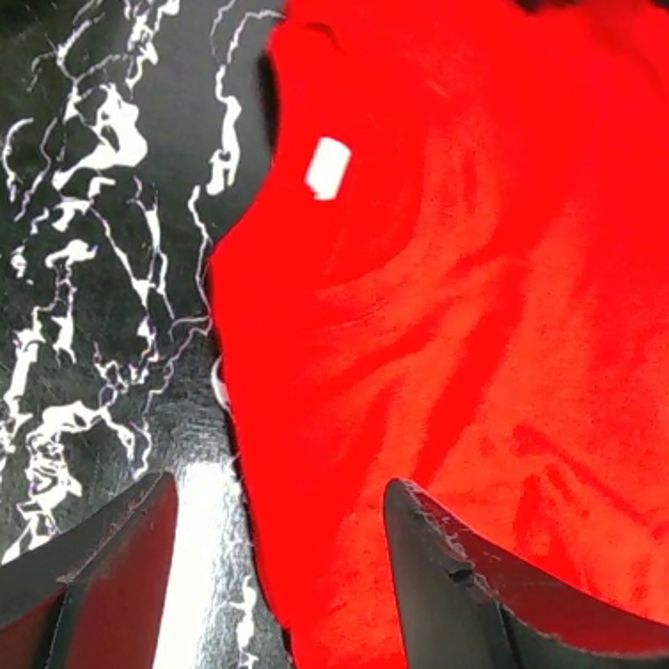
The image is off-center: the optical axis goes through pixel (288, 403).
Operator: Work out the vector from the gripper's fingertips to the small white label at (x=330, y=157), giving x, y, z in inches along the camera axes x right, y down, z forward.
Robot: [0.9, -5.9, 8.4]
